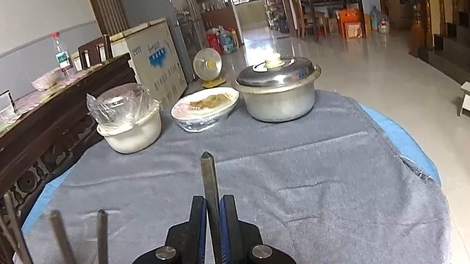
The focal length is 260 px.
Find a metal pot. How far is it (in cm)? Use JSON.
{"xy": [277, 89], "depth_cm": 52.3}
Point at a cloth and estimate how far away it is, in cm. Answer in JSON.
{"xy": [328, 190], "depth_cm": 36.1}
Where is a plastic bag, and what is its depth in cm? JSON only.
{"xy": [121, 106], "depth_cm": 59.0}
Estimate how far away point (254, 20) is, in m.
4.668
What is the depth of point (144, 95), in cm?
64.2
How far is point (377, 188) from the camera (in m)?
0.329
